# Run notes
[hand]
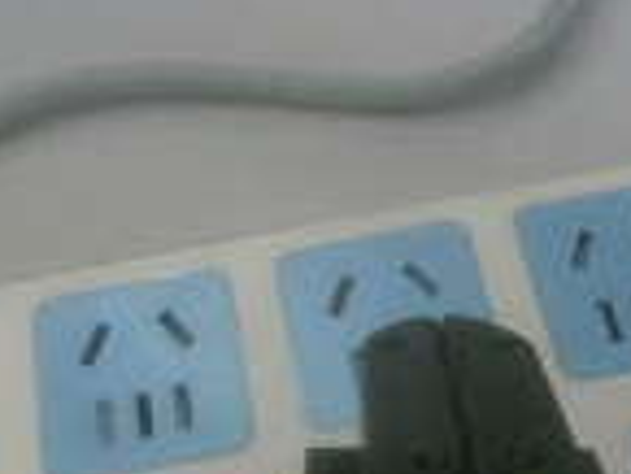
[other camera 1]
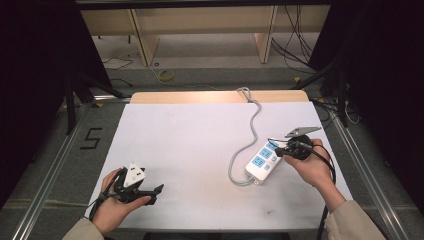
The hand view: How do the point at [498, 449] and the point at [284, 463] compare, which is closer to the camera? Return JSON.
{"value": "point at [498, 449]"}

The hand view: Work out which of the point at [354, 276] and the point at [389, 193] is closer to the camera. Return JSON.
{"value": "point at [354, 276]"}

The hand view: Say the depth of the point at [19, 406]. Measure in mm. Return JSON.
{"value_mm": 153}

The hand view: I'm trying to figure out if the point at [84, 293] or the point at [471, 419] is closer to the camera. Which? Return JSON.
{"value": "point at [471, 419]"}

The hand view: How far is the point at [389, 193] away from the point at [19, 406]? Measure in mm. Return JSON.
{"value_mm": 90}

